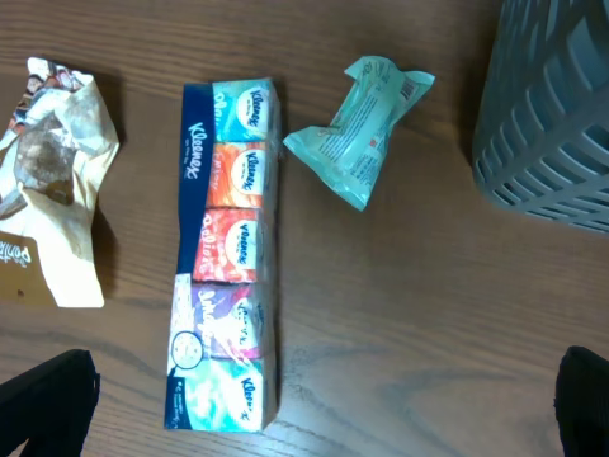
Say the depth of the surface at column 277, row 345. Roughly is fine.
Depth: 35 centimetres.
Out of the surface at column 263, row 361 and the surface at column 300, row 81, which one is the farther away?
The surface at column 300, row 81 lies farther out.
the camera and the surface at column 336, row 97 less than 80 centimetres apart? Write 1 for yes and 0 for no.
1
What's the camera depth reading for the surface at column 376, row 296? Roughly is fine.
Maybe 35 centimetres.
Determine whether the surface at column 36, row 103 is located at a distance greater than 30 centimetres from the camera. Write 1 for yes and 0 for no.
1
